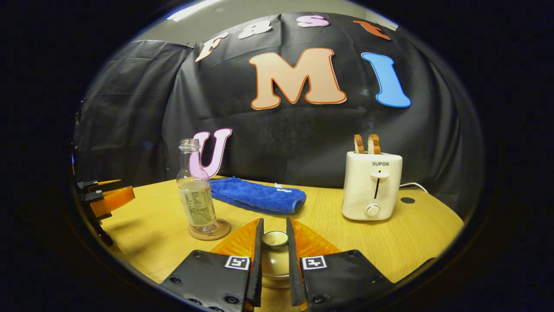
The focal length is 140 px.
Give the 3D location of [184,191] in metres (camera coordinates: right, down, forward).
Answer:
(-0.167, 0.065, 0.201)

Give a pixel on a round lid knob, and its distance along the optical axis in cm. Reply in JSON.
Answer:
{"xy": [275, 238], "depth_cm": 11.7}

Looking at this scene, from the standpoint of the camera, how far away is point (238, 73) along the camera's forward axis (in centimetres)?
59.7

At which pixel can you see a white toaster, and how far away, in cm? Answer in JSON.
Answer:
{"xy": [371, 185], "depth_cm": 24.6}

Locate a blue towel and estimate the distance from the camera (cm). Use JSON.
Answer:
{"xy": [256, 196], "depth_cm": 38.5}

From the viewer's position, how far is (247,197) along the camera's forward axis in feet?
1.235

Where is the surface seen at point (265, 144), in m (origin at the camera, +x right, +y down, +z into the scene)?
(-0.056, -0.077, 0.629)

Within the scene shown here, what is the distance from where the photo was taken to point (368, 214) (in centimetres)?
24.1

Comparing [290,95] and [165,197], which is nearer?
[165,197]

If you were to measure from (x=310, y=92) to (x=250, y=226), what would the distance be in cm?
56.7

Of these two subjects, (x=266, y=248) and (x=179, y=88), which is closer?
(x=266, y=248)

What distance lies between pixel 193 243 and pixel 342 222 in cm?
33.3

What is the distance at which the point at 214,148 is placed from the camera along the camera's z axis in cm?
71.1

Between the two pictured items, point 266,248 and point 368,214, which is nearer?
point 266,248

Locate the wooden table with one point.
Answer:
(415,242)

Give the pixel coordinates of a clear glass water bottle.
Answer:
(197, 190)

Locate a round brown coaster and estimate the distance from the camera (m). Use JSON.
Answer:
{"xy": [210, 236], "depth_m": 0.213}

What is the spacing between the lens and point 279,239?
11.3 cm

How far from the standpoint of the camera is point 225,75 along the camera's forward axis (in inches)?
24.66

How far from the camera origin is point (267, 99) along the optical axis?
1.870ft

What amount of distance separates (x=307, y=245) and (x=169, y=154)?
1260mm

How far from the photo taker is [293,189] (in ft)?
1.599

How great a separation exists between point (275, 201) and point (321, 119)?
0.393 meters
